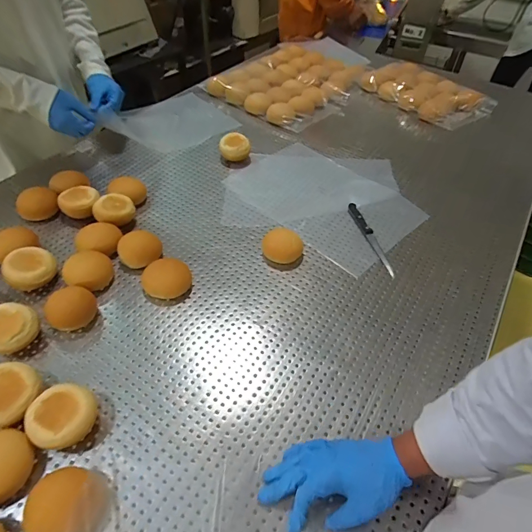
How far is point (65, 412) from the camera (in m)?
0.462
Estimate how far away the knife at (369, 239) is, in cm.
78.9
